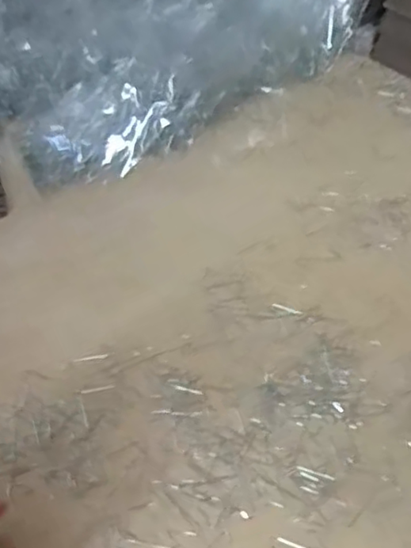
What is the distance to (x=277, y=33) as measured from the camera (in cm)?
65.5

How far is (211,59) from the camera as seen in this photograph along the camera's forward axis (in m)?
0.619

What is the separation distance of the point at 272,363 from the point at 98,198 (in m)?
0.214

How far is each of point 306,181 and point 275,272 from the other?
0.387 feet

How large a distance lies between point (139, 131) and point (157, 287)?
0.163 metres

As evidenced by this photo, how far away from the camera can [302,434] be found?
0.422m

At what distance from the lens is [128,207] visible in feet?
1.801

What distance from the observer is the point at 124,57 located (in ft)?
2.000

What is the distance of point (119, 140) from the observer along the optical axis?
1.872 feet

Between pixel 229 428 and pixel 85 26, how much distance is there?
0.410 meters

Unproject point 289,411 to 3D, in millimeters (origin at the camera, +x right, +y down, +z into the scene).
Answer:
(58, 96, 431)

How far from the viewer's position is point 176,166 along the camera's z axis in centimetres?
59.3

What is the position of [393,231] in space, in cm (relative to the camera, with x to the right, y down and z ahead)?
(15.8, -3.3, 56.4)

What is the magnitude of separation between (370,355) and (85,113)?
334 mm

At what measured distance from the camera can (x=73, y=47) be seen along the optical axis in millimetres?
607

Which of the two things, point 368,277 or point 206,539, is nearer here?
point 206,539

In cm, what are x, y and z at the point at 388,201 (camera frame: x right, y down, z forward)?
(15.9, -6.0, 58.7)

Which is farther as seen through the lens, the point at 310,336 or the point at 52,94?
the point at 52,94

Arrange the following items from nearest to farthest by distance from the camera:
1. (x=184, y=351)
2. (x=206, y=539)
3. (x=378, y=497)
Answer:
(x=206, y=539)
(x=378, y=497)
(x=184, y=351)

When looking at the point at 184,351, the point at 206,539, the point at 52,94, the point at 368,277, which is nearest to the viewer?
the point at 206,539

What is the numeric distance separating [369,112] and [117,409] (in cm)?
42.6

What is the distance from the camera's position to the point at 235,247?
0.529 meters

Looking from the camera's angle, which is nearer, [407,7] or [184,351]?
[184,351]
